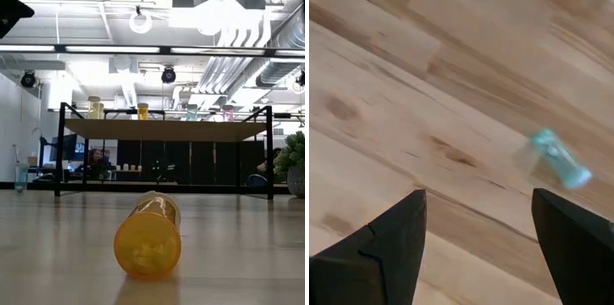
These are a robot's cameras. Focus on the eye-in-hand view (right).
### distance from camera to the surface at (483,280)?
Depth: 28.2 cm.

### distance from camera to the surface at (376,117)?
Depth: 27.4 cm.

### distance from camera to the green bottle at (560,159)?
Depth: 28.5 cm.

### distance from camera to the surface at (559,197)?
Depth: 9.4 cm.

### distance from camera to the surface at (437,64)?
Depth: 27.6 cm.

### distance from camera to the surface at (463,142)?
Depth: 27.9 cm.

